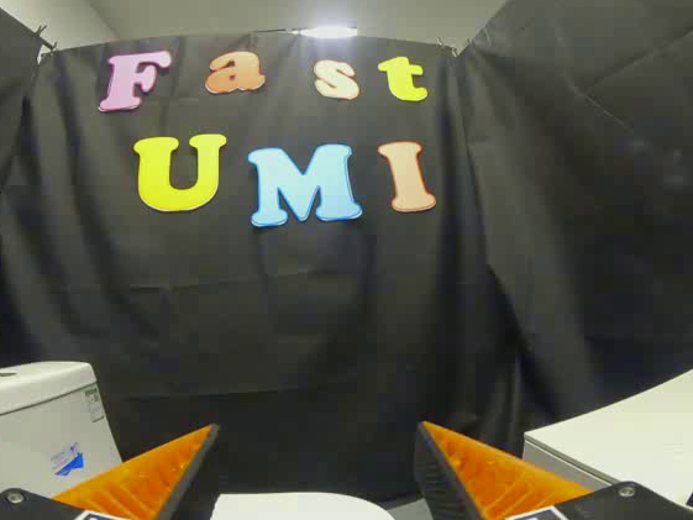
The segment joining the black cloth wall at pixel (293, 331) and the surface at (131, 21) has a length of 10 ft.
By my estimate, the surface at (173, 161) is 4 ft from the camera.
The distance between the lens and the black cloth wall at pixel (293, 331) is 4 ft.
The surface at (491, 89) sits 4 ft from the camera.
